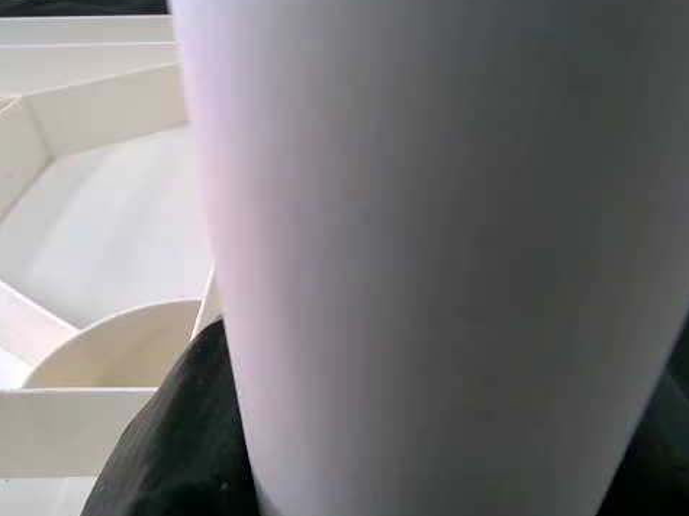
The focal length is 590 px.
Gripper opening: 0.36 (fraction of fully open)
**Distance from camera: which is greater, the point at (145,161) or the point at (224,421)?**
the point at (145,161)

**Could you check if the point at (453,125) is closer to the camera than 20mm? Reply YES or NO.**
NO

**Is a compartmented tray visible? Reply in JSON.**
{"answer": "yes"}

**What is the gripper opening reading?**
0.36 of fully open

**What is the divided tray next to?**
The divided tray is next to a large, smooth, pale object on its right.

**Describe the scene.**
A large, smooth, whitish-grey object with a faint pink tint fills most of the view, very close to the camera. Dark gripper fingers show on either side of its lower part. On the left is a cream-white tray with divided compartments, one of them with a curved wall.

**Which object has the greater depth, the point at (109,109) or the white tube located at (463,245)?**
the point at (109,109)

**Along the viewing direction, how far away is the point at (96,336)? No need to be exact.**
136mm

